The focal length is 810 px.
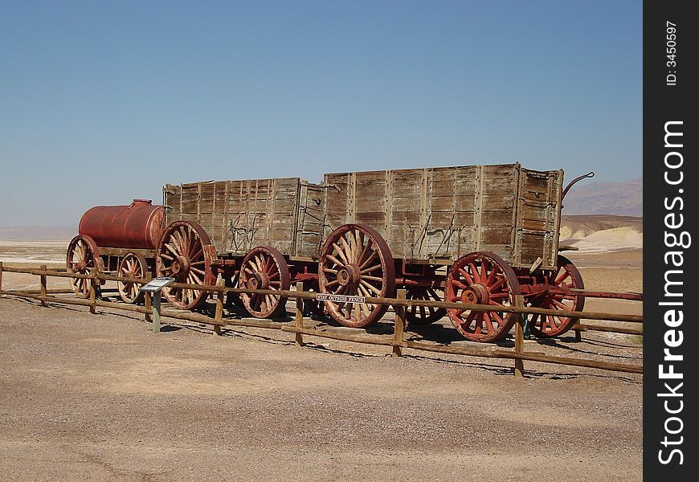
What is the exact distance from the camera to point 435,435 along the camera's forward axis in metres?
7.02

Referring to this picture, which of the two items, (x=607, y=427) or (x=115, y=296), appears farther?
(x=115, y=296)

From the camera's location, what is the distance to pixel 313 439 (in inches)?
270

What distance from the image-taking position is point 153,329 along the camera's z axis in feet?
45.8

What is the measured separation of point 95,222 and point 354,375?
1284 centimetres

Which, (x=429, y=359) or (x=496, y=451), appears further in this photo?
(x=429, y=359)

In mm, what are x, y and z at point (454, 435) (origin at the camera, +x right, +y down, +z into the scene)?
(910, 1685, 7031)

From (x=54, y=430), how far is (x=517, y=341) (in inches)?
218

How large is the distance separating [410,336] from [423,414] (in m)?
6.30

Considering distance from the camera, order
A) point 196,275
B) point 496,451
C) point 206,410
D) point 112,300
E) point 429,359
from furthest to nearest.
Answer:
1. point 112,300
2. point 196,275
3. point 429,359
4. point 206,410
5. point 496,451

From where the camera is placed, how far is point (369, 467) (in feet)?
19.7

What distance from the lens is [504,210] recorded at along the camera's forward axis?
12.5 m

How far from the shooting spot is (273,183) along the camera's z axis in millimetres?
16141

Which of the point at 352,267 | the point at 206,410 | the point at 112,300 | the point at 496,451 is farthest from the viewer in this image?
the point at 112,300

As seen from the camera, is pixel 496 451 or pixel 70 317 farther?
pixel 70 317

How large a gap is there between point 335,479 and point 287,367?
4.92m

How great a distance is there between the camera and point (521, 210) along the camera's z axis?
12.4 metres

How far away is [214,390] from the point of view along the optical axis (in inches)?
351

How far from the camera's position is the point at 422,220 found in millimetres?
13438

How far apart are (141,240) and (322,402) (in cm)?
1224

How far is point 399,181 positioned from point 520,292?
128 inches

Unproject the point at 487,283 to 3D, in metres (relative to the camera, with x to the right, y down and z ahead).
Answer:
(2.10, 0.66, 12.34)

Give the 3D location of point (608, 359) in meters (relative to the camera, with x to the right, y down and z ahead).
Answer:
(3.79, 1.73, 11.84)
